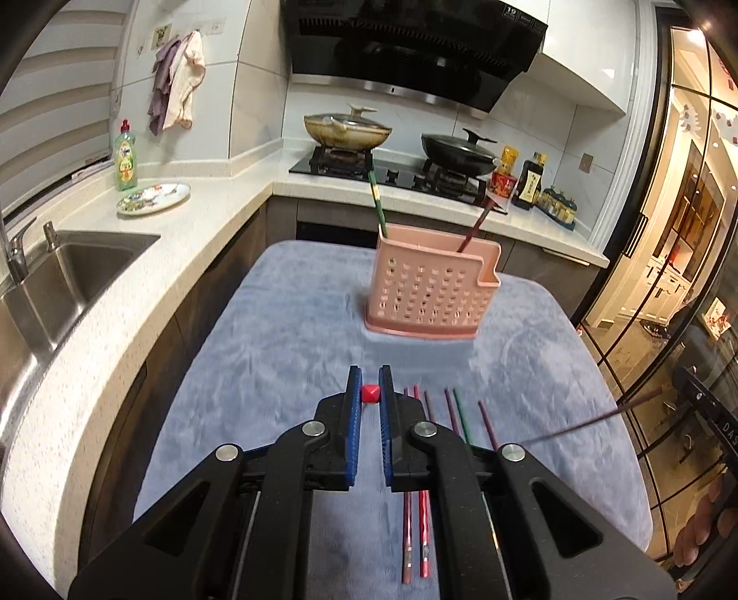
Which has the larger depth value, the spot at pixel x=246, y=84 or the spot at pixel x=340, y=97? Comparing the spot at pixel x=246, y=84 with the spot at pixel x=340, y=97, the object at greater depth is the spot at pixel x=340, y=97.
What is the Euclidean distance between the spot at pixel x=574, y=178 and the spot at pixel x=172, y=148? The Euclidean distance from the spot at pixel x=574, y=178 to the spot at pixel x=172, y=148 measures 172.3 cm.
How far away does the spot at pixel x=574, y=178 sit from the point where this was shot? Along the camera's viewing axis, the spot at pixel x=574, y=178 is 107.6 cm out.
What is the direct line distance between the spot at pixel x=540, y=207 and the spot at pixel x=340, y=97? The spot at pixel x=340, y=97 lies at a distance from the spot at pixel x=540, y=207 of about 111.5 cm.
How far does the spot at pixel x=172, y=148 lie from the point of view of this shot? From where the picture was taken, the spot at pixel x=172, y=148 is about 62.5 cm away.
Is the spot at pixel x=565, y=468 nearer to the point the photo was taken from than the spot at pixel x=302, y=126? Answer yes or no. yes
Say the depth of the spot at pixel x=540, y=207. In this image, the depth of the spot at pixel x=540, y=207 is roughly 121.5 cm.
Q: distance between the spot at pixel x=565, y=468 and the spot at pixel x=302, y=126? In the real scene, the spot at pixel x=565, y=468 and the spot at pixel x=302, y=126 are separated by 145.6 cm, point to point.
